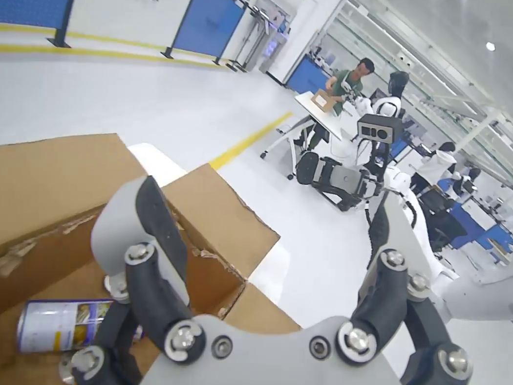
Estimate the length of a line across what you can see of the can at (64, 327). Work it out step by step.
Real span: about 6.4 cm
Edges: (64, 299), (65, 351)
Apparent span = sqrt((65 - 64)^2 + (351 - 299)^2) = 52 px
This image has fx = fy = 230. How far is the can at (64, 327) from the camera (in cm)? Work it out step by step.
Distance from the camera = focal length * real span / apparent span = 230 * 6.4 / 52 = 28.3 cm
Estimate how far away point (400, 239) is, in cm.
9.5
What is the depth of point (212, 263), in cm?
39.1
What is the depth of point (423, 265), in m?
0.086
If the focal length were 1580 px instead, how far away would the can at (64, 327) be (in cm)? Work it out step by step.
Distance from the camera = focal length * real span / apparent span = 1580 * 6.4 / 52 = 194.5 cm
